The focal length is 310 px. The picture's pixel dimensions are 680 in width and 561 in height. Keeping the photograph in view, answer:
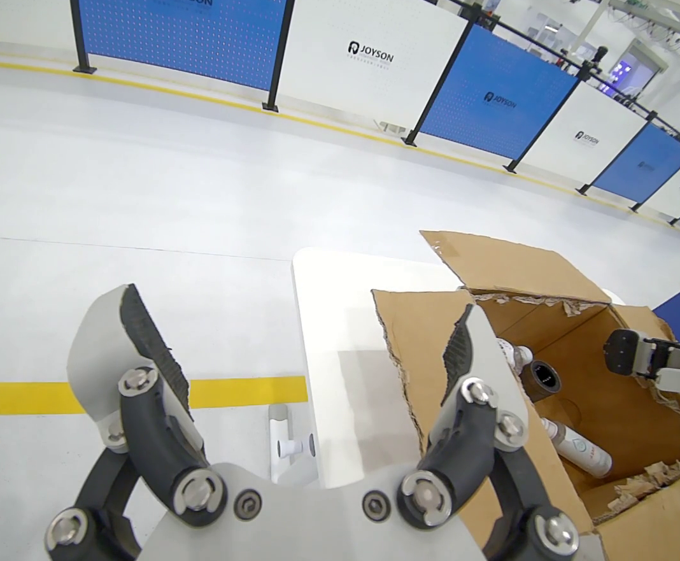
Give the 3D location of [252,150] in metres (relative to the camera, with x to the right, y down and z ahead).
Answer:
(-0.602, -0.897, 2.083)

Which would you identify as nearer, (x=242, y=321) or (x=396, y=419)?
(x=396, y=419)

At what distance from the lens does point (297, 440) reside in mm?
940

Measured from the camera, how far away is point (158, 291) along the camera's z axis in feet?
3.702

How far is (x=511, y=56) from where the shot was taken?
104.58 inches

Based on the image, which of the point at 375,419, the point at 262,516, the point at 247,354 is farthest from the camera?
the point at 247,354

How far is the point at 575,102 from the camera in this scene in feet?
9.876

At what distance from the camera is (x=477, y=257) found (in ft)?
1.338

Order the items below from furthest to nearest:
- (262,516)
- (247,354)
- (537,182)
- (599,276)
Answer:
(537,182) > (599,276) > (247,354) > (262,516)

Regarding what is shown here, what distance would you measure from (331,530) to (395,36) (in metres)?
3.145

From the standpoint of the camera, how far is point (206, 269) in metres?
1.286

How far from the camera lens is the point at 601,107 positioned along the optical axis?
10.106ft

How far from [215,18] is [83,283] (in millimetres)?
2186

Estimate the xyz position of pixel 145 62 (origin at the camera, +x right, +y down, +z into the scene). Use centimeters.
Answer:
(-147.4, -166.9, 217.3)

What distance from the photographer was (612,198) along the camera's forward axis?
459.5cm

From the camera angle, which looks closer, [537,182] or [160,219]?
[160,219]

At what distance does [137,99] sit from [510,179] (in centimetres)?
359.7

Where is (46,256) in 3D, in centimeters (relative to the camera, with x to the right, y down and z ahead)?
(-113.3, -9.9, 104.3)

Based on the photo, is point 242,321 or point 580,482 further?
point 242,321

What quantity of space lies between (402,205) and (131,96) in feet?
6.891

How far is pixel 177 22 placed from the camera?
6.745ft

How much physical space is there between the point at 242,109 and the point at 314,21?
83.6 centimetres

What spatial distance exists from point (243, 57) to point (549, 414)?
290.5 centimetres
